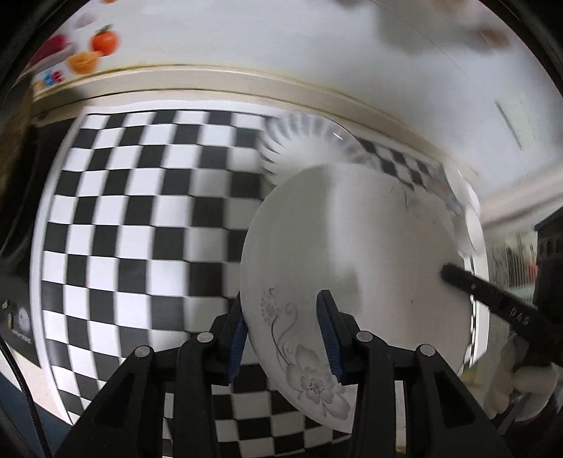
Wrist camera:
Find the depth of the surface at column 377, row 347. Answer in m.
0.07
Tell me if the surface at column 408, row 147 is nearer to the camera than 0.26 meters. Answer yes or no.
no
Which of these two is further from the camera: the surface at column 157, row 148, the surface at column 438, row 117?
surface at column 438, row 117
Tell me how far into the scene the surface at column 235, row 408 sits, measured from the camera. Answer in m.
0.20
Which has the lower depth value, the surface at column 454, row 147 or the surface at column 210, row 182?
surface at column 210, row 182
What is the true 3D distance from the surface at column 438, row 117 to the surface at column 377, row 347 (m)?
0.51
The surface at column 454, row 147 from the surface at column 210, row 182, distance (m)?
0.60
